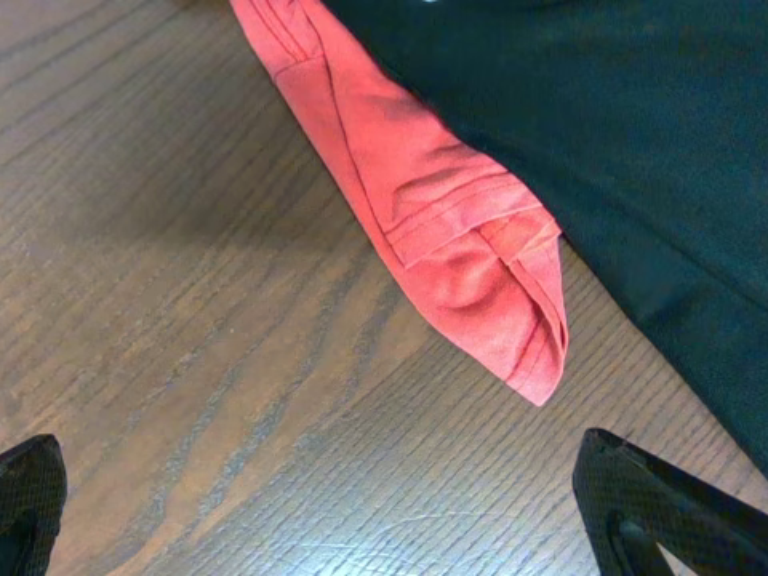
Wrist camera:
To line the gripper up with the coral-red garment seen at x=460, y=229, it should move 2.3 inches right and 0.2 inches up.
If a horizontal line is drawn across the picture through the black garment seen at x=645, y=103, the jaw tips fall below it.
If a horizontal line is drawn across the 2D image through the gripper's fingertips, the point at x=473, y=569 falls below it.
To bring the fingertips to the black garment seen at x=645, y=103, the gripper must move 5.7 inches right, 2.0 inches up and 6.6 inches forward.
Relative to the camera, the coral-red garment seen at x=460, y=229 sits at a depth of 8.4 inches.
